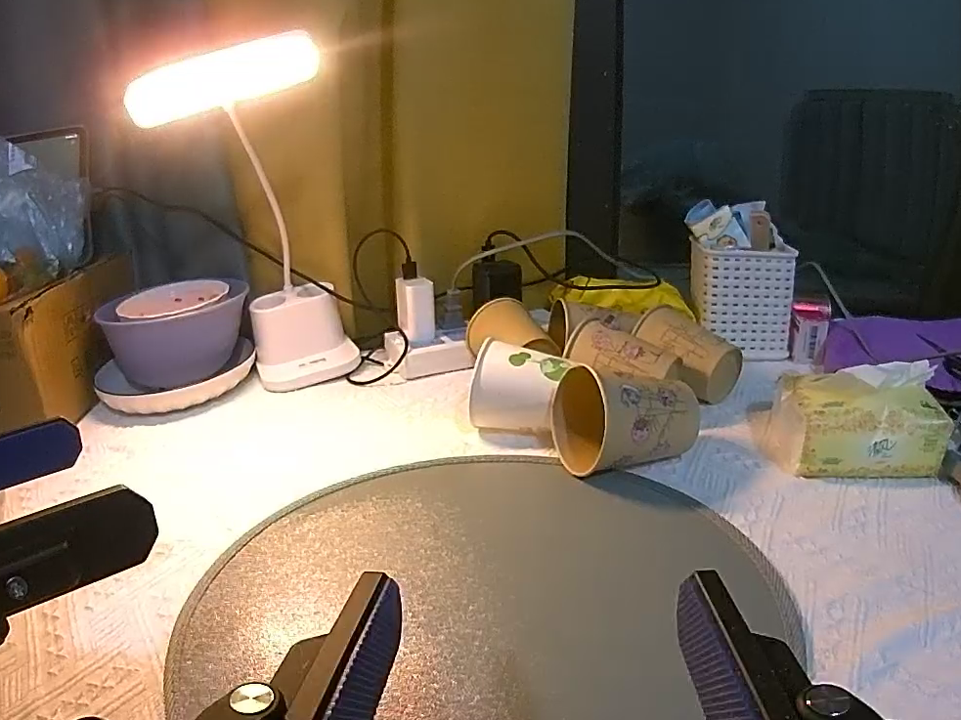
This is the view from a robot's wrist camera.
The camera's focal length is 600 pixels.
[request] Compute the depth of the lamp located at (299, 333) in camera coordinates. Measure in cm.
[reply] About 56.3cm from the camera.
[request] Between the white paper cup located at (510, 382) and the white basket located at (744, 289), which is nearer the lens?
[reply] The white paper cup is nearer the lens.
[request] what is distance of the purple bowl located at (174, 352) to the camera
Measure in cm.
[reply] Maybe 47.6cm.
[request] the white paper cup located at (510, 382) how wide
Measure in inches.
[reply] About 2.3in across.
